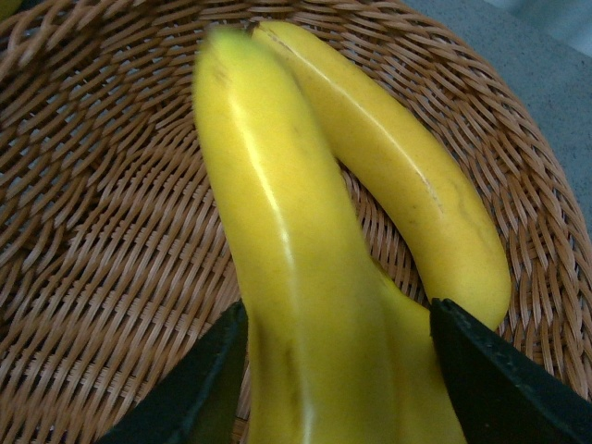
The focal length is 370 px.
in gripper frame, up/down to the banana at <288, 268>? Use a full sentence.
In the end effector's frame, the banana at <288, 268>'s up/down displacement from the approach line is 0.9 cm up.
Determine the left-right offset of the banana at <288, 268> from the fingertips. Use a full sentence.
In the left-right direction, the banana at <288, 268> is displaced from the claw by 1.0 cm left.
